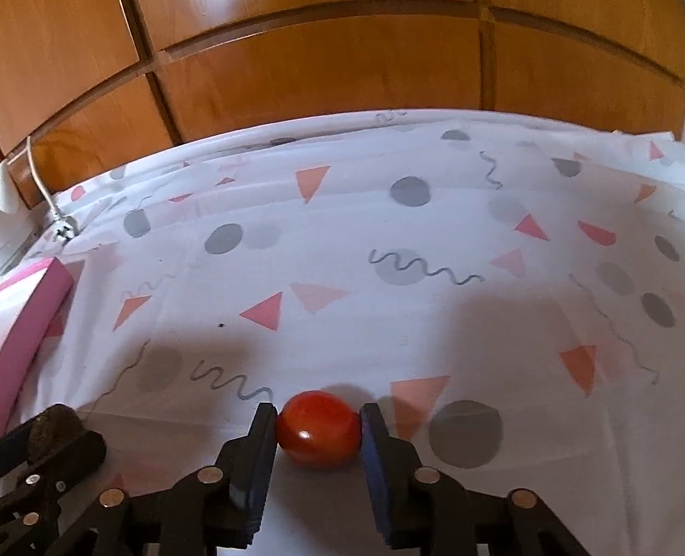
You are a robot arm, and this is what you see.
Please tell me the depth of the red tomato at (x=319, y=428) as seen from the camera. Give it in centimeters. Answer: 10.2 centimeters
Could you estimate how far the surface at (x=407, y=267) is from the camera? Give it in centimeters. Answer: 18.9 centimeters
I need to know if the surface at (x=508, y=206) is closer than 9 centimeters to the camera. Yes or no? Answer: no
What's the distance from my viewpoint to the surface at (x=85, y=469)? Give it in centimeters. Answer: 9.8 centimeters
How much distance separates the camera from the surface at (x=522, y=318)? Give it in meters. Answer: 0.152 meters
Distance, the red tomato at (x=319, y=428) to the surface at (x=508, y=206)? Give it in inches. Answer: 8.0 inches
